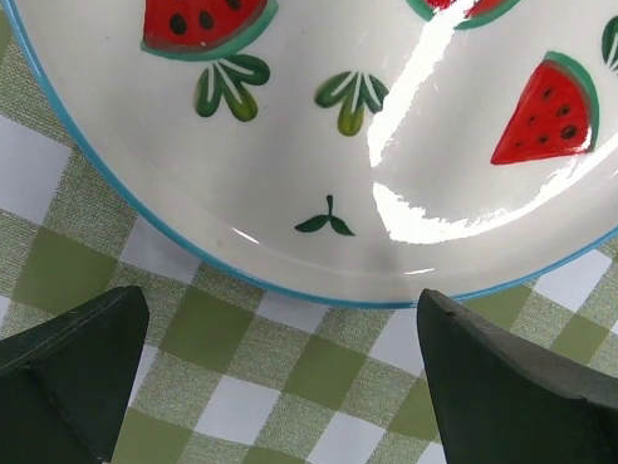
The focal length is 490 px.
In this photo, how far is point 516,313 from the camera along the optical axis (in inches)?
7.50

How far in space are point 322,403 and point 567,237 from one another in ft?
0.34

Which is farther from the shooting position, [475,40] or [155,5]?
[475,40]

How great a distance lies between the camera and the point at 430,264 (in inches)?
6.31

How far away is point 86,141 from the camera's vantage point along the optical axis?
0.12 meters

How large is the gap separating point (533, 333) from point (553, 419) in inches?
5.39

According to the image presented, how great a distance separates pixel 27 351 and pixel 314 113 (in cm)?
9.3

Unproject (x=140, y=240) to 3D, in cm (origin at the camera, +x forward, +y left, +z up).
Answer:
(14.8, 5.1, -0.3)

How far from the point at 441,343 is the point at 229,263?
0.06m

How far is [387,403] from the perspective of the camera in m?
0.19

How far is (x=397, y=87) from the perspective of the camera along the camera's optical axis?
0.14m

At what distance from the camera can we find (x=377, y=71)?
14.2 cm

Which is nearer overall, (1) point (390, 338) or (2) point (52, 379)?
(2) point (52, 379)

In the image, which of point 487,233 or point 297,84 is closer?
point 297,84

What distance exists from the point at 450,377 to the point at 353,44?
92mm

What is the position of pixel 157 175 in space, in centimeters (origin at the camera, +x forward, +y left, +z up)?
(13.3, 4.1, 1.5)

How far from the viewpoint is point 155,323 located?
0.16m

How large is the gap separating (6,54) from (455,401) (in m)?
0.14

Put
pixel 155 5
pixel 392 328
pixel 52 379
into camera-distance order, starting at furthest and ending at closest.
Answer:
pixel 392 328 → pixel 155 5 → pixel 52 379

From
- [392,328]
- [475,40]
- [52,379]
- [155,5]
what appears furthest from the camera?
[392,328]

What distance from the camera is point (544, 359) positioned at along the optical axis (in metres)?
0.09

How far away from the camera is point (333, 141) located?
14.5 cm

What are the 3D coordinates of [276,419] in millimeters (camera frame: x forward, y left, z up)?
(181, 12, -70)
